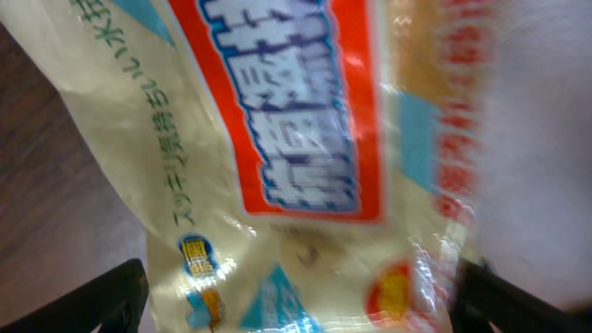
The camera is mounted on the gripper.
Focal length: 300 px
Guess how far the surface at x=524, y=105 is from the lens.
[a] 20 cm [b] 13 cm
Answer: [b] 13 cm
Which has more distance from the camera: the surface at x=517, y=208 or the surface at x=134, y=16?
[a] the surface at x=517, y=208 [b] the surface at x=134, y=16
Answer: [a] the surface at x=517, y=208
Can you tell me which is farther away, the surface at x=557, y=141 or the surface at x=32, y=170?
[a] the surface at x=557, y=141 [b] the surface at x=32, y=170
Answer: [a] the surface at x=557, y=141
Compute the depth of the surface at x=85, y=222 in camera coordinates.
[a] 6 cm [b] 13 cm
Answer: [b] 13 cm
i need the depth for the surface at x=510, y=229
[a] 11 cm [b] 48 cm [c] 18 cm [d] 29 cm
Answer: [c] 18 cm
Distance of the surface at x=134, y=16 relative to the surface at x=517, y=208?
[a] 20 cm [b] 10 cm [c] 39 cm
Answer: [a] 20 cm
